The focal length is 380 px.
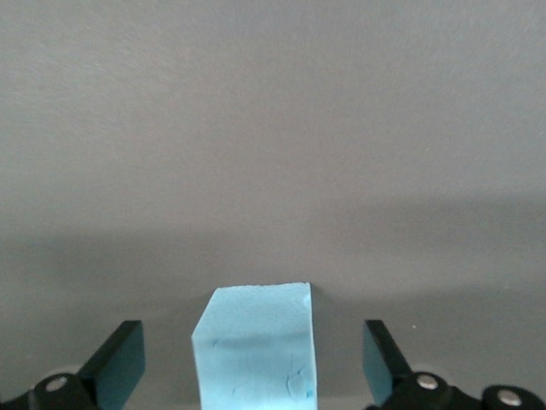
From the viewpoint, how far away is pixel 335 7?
197mm

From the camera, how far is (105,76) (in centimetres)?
20.6

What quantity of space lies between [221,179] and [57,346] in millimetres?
152

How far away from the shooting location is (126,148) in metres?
0.213

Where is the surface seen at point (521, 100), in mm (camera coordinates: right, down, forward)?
(136, -57, 203)

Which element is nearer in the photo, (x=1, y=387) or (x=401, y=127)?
(x=401, y=127)

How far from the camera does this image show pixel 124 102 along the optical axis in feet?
0.684

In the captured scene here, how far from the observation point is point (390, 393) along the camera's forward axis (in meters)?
0.113

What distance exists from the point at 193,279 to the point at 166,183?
0.196ft

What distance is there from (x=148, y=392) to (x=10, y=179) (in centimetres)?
15.7

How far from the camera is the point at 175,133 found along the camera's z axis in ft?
0.692

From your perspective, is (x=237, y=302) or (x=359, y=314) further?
(x=359, y=314)

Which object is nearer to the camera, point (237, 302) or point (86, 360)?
point (237, 302)

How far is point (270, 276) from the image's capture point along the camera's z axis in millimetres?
225

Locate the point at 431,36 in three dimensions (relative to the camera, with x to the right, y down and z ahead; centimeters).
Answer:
(8.4, -9.0, 19.8)

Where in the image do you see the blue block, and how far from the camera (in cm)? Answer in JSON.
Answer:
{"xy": [258, 354], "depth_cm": 17.1}

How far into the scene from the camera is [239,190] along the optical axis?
21.6cm

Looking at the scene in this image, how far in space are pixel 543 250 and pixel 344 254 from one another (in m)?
0.116
